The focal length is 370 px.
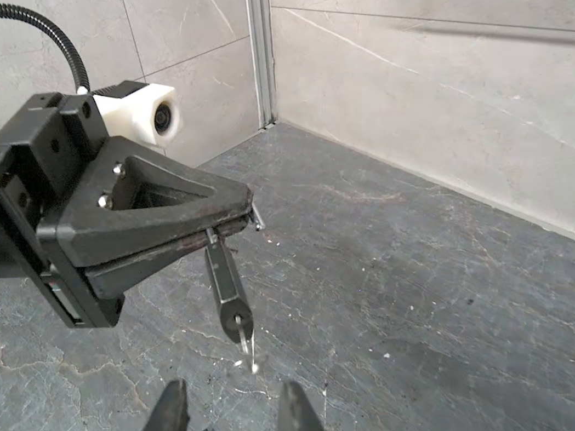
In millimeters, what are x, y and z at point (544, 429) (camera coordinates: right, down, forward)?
(217, 171, 369)

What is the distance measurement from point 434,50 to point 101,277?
0.577 meters

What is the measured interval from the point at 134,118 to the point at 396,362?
1.144 feet

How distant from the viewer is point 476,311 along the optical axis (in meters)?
0.457

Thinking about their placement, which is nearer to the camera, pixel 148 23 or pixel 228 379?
pixel 228 379

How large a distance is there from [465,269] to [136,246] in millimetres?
451

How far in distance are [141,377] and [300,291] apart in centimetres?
21.0

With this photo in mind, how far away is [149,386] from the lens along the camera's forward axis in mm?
400

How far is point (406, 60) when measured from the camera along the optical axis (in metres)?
0.612

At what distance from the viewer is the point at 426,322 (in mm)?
450

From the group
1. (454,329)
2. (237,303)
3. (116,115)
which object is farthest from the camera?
(454,329)

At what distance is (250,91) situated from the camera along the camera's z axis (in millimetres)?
861

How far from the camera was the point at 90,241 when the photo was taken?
0.461 ft

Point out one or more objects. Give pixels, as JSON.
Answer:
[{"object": "small black padlock", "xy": [227, 281]}]

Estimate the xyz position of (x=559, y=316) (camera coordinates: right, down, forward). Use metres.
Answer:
(0.284, 0.098, 0.449)

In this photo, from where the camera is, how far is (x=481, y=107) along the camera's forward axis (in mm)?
566

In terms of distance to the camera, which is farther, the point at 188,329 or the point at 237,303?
the point at 188,329

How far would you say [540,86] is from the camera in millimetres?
506
